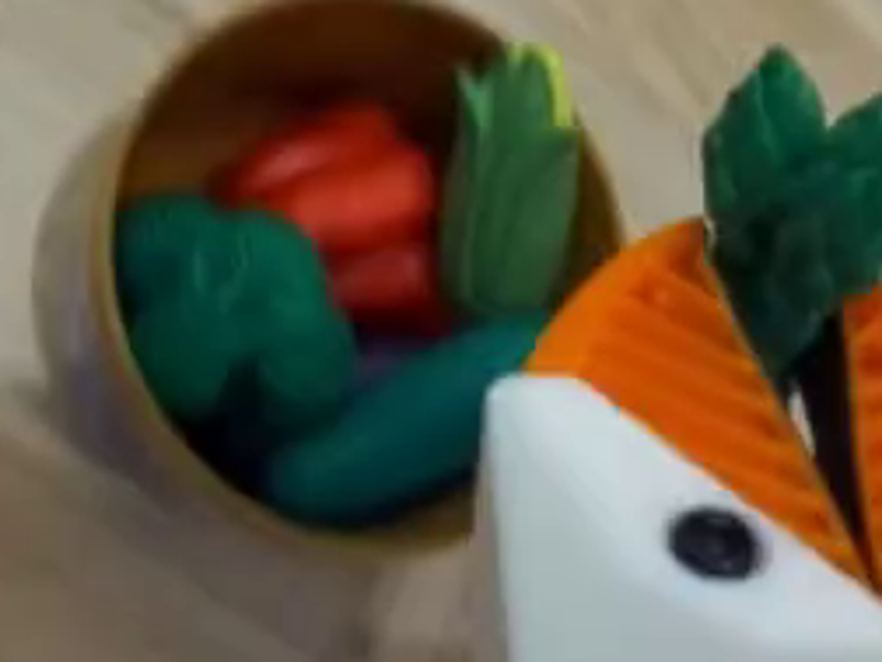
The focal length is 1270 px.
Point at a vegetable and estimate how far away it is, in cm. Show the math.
Position in the image: (393, 453)
Endpoints: (381, 378), (454, 481)
Size in pixels = sqrt((454 - 381)^2 + (481 - 378)^2) = 126 px
True size: about 3.2 cm
Distance from the camera = focal length * true size / size in pixels = 1270 * 3.2 / 126 = 32.3 cm
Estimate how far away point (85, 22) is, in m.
0.39
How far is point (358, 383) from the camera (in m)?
0.34
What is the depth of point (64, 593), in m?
0.35
